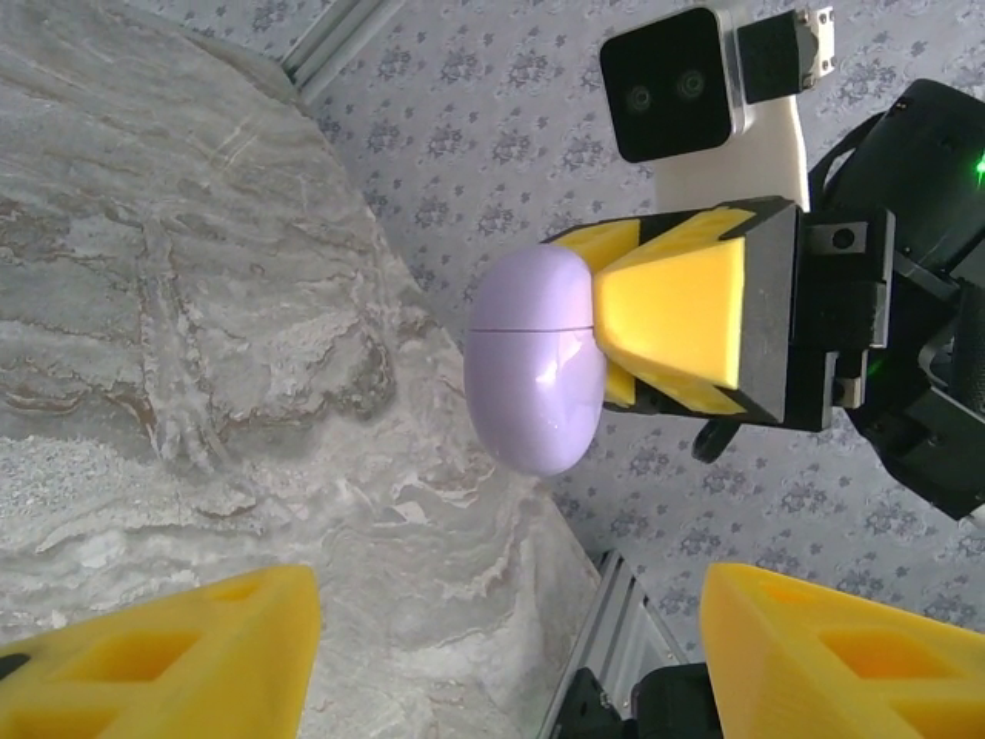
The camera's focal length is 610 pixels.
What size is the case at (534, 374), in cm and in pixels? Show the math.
Real span ~ 4.7 cm
Edges: (534, 247), (534, 474)
Span in pixels = 474 - 247 = 227 px
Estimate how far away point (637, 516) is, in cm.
75.1
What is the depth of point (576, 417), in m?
0.124
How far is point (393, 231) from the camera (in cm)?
79.2
